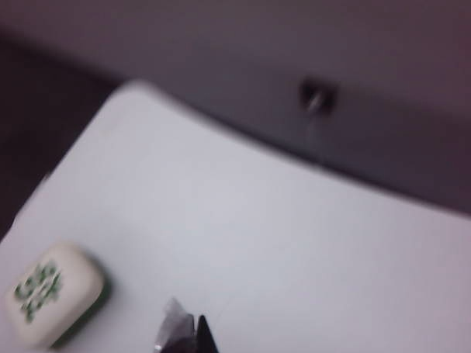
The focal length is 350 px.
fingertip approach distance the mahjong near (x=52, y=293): 20.7 cm
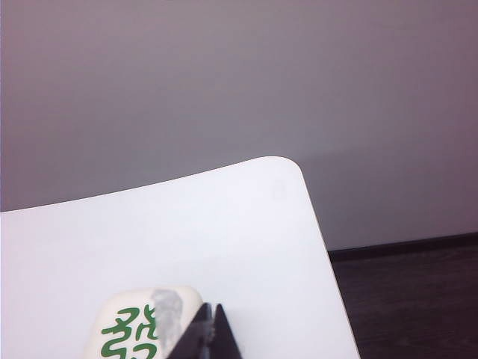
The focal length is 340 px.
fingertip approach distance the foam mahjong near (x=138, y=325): 12.8 cm
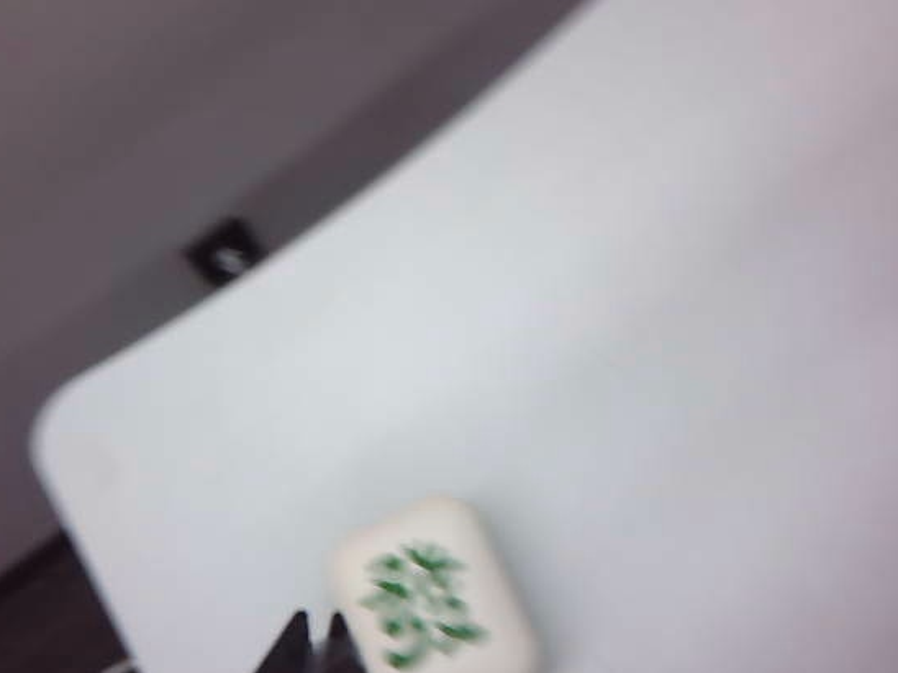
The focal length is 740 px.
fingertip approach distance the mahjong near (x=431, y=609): 18.9 cm
